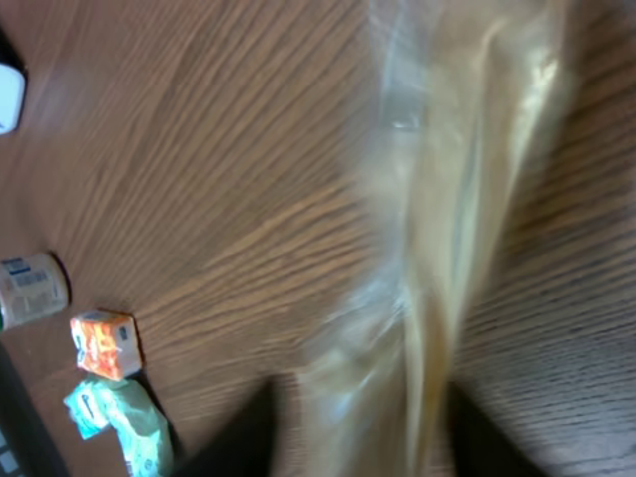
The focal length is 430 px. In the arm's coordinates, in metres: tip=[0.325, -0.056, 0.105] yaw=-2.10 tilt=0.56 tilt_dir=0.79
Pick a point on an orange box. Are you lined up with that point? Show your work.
Orange box: at (102, 329)
Where the gripper would land: (501, 252)
Offset right in the picture ≈ -0.328 m
Offset up in the picture ≈ -0.126 m
Picture right, in the arm's axes = (cos(yaw), sin(yaw)) = (cos(-2.10), sin(-2.10)) = (-0.505, -0.863)
Picture up, in the arm's axes = (-sin(yaw), cos(yaw)) = (0.863, -0.505)
Move = offset right · picture right + offset up · picture up = -0.328 · (-0.505, -0.863) + (-0.126) · (0.863, -0.505) = (0.057, 0.347) m
Target = tip + move = (0.325, -0.056) + (0.057, 0.347) = (0.382, 0.291) m
Length of the move = √(0.057² + 0.347²) = 0.352 m
Lined up (within 0.02 m)? 0.352 ≥ 0.02, so no
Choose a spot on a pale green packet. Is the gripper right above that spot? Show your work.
Pale green packet: at (106, 403)
Where the gripper would land: (501, 252)
Offset right in the picture ≈ -0.344 m
Offset up in the picture ≈ -0.208 m
Picture right, in the arm's axes = (cos(yaw), sin(yaw)) = (cos(-2.10), sin(-2.10)) = (-0.505, -0.863)
Picture up, in the arm's axes = (-sin(yaw), cos(yaw)) = (0.863, -0.505)
Move = offset right · picture right + offset up · picture up = -0.344 · (-0.505, -0.863) + (-0.208) · (0.863, -0.505) = (-0.006, 0.402) m
Target = tip + move = (0.325, -0.056) + (-0.006, 0.402) = (0.319, 0.346) m
Length of the move = √((-0.006)² + 0.402²) = 0.402 m
Lined up (within 0.02 m)? 0.402 ≥ 0.02, so no
